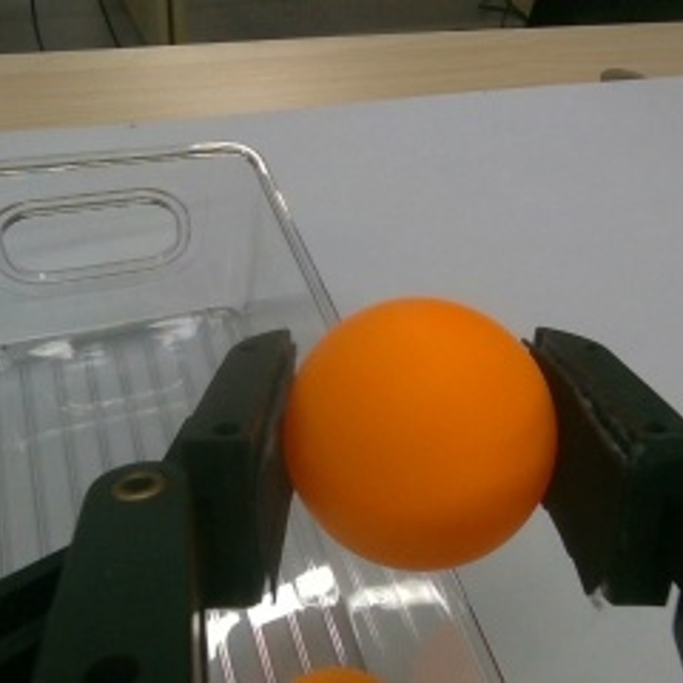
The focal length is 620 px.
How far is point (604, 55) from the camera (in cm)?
47.4
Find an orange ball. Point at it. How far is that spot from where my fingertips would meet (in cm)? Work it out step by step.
Where the fingertips would meet: at (405, 382), depth ≈ 11.4 cm
Orange ball: at (416, 433), depth ≈ 6.8 cm
Ahead = object depth − fingertip depth = 6.8 − 11.4 = -4.6 cm
Right of the fingertips ≈ -0.3 cm
Down from the fingertips ≈ 0.3 cm
Distance = √(ahead² + right² + down²) = √((-4.6)² + (-0.3)² + 0.3²) = 4.6 cm
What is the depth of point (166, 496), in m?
0.065
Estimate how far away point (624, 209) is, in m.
0.322
